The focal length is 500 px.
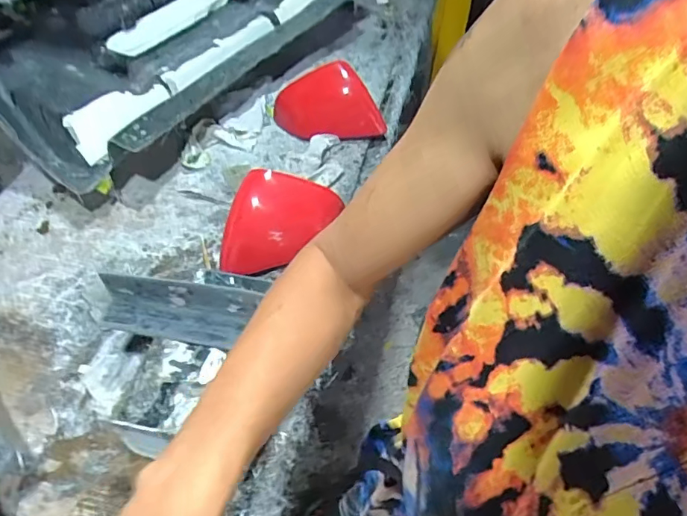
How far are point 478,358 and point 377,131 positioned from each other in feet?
3.003

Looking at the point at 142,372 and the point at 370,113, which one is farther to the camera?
the point at 370,113

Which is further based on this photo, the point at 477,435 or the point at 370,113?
the point at 370,113

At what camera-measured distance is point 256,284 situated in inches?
27.82

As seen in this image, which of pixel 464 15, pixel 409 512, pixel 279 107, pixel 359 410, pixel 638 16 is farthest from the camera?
pixel 464 15

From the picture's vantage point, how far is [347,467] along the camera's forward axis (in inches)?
53.12

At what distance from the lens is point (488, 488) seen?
308mm

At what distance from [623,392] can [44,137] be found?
97.0 cm

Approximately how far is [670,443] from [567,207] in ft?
0.360

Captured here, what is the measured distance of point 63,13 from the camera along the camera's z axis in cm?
98.2

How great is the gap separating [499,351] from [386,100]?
37.15 inches

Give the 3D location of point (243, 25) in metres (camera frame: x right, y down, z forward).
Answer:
(-0.227, -0.528, 1.138)

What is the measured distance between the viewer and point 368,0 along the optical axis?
51.93 inches

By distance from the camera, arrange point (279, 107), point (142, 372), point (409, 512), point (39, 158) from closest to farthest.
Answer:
point (409, 512) → point (142, 372) → point (39, 158) → point (279, 107)

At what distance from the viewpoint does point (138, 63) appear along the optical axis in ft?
3.493

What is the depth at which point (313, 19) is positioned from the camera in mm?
1116

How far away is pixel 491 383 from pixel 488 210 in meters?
0.102

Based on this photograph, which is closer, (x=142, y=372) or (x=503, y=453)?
(x=503, y=453)

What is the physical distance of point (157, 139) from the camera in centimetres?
89.4

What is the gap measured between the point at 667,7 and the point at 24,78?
1034mm

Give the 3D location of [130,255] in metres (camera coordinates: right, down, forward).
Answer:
(-0.371, -0.005, 0.873)

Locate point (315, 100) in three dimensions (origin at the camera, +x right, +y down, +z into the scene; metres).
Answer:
(-0.060, -0.333, 1.054)

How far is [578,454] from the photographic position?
0.778ft
